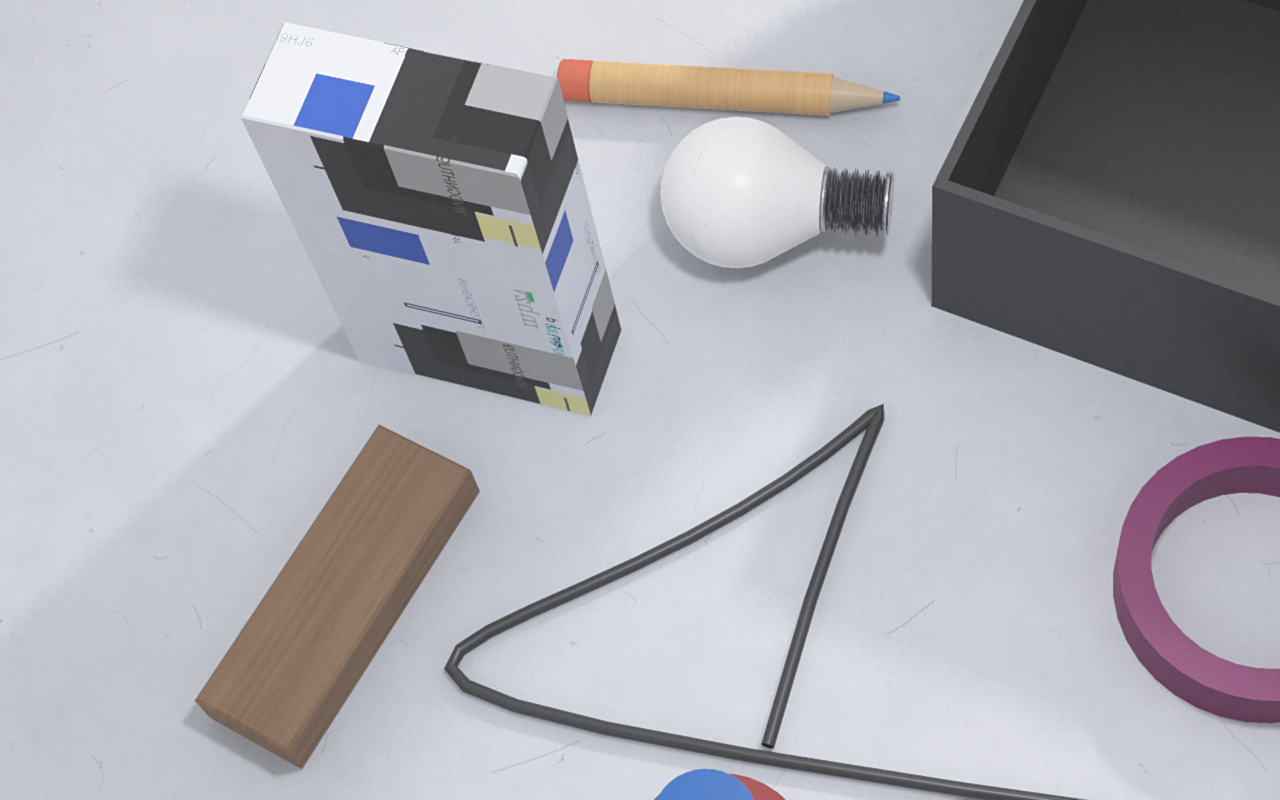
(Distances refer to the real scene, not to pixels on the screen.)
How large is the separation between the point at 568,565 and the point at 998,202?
0.679 feet

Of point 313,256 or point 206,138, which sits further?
point 206,138

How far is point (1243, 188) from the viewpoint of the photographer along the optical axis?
34.36 inches

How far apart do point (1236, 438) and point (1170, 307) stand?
5.6 cm

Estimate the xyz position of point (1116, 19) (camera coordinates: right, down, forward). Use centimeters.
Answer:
(19.3, -15.5, 91.4)

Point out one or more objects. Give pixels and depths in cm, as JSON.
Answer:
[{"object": "block", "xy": [338, 596], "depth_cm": 81.8}]

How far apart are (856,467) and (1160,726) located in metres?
0.144

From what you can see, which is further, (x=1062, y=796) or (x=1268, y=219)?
(x=1268, y=219)

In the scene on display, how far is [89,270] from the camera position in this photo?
919mm

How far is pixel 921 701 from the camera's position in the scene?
799mm

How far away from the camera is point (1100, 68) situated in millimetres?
904

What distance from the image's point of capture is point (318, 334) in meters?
0.894

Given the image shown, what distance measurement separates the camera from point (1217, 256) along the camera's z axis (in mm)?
861

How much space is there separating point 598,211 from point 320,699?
9.09 inches

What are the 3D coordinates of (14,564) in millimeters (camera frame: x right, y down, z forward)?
(-240, 63, 863)

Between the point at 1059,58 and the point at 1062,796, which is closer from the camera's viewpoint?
the point at 1062,796

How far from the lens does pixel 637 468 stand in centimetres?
85.2

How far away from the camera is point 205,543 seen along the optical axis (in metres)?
0.858
